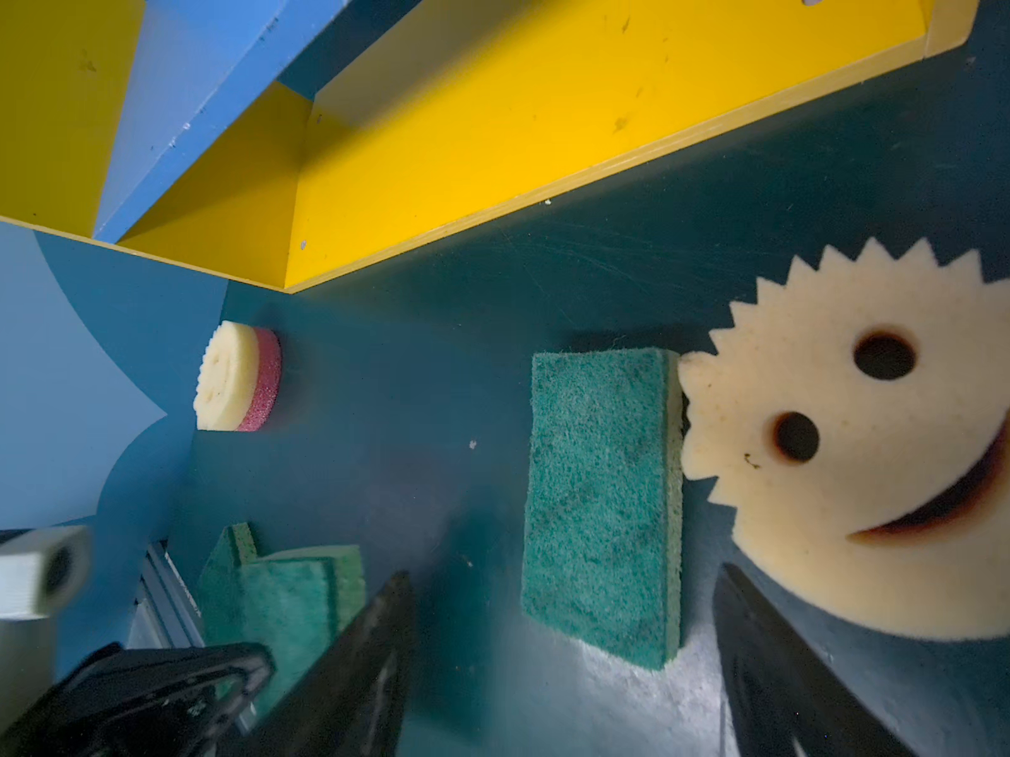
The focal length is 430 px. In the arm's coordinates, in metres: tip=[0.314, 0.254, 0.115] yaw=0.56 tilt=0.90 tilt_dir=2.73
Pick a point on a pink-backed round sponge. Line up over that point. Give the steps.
Pink-backed round sponge: pixel (267, 342)
Spot straight below the gripper: (697, 524)
Offset right in the image ~ -0.411 m
Offset up in the image ~ 0.129 m
Image right, in the arm's axes = (cos(yaw), sin(yaw)) = (cos(0.56), sin(0.56)) = (0.847, 0.531)
Image up, in the arm's axes = (-sin(yaw), cos(yaw)) = (-0.531, 0.847)
Move = offset right * image right + offset up * image up = -0.411 * (0.847, 0.531) + 0.129 * (-0.531, 0.847) = (-0.417, -0.109) m
Goal = tip + move = (0.314, 0.254) + (-0.417, -0.109) = (-0.103, 0.145) m
Distance to move = sqrt((-0.417)**2 + (-0.109)**2) = 0.431 m
Lined up before the move (within 0.02 m)? 0.431 >= 0.02, so no
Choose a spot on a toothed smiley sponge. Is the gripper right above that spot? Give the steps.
Toothed smiley sponge: pixel (920, 434)
Spot straight below the gripper: (697, 524)
Offset right in the image ~ 0.074 m
Offset up in the image ~ 0.031 m
Image right, in the arm's axes = (cos(yaw), sin(yaw)) = (cos(0.56), sin(0.56)) = (0.847, 0.531)
Image up, in the arm's axes = (-sin(yaw), cos(yaw)) = (-0.531, 0.847)
Move = offset right * image right + offset up * image up = 0.074 * (0.847, 0.531) + 0.031 * (-0.531, 0.847) = (0.046, 0.066) m
Goal = tip + move = (0.314, 0.254) + (0.046, 0.066) = (0.360, 0.320) m
Distance to move = sqrt(0.046**2 + 0.066**2) = 0.080 m
Lined up (within 0.02 m)? 0.080 >= 0.02, so no
